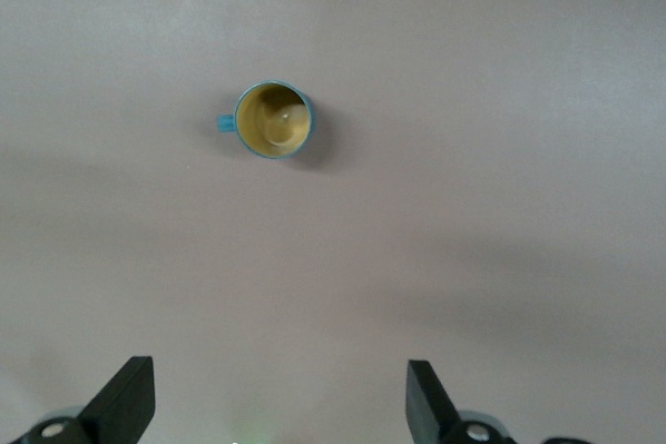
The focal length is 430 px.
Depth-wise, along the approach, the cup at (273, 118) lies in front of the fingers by 40 cm.
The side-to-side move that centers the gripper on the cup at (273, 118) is 3 cm to the left.
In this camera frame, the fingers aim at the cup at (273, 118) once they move up.
